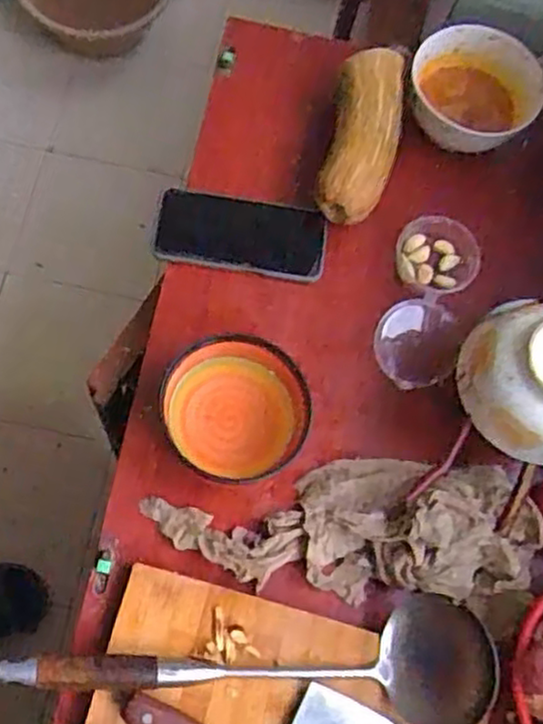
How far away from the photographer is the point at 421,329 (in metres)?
0.70

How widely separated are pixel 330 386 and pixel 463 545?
0.18m

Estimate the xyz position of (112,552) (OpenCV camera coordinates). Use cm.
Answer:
(-13.4, 15.9, 59.7)

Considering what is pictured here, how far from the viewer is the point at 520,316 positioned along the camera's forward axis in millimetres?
589

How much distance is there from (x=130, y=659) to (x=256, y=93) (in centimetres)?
56.9

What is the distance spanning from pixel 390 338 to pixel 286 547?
0.734 feet

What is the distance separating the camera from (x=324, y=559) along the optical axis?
1.987 ft

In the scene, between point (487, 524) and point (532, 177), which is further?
point (532, 177)

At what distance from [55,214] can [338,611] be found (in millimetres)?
1293

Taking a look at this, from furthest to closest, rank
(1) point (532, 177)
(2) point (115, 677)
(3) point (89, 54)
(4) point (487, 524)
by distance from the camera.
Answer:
1. (3) point (89, 54)
2. (1) point (532, 177)
3. (4) point (487, 524)
4. (2) point (115, 677)

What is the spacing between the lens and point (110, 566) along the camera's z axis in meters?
0.59

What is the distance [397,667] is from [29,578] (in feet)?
2.94

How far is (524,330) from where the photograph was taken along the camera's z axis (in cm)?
57.4

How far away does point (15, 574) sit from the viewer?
1278mm

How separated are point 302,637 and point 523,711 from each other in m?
0.17

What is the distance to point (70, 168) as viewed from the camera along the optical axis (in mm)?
1647

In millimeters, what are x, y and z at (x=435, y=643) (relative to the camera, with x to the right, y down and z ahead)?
(124, 215, 569)

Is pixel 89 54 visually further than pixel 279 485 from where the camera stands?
Yes

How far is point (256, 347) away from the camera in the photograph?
2.021 feet

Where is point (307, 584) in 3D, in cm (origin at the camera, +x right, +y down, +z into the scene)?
(2.9, 18.5, 61.1)

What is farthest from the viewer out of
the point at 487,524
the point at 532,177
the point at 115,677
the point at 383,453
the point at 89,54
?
the point at 89,54

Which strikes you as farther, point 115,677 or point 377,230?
point 377,230

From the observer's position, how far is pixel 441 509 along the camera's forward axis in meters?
0.60
